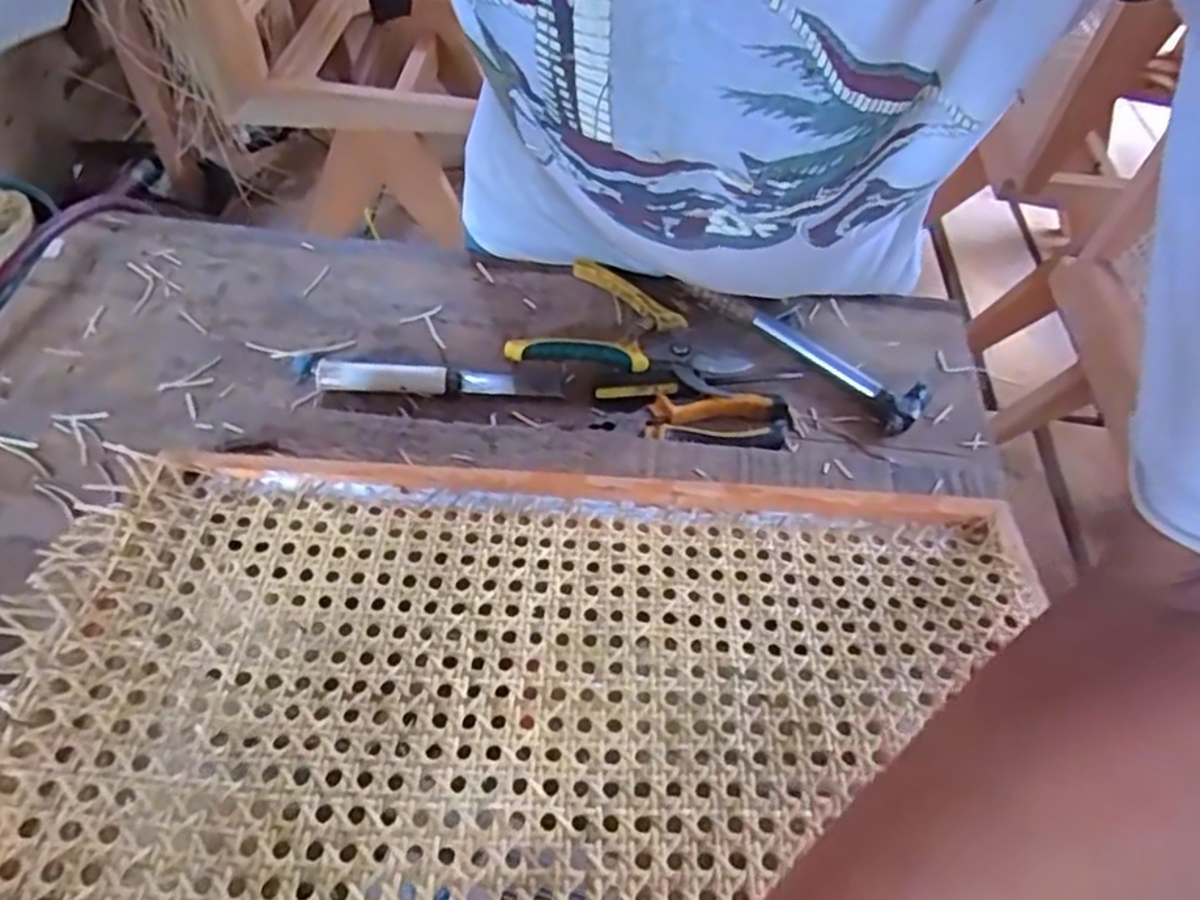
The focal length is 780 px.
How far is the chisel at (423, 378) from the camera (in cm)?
60.7
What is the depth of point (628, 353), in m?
0.618
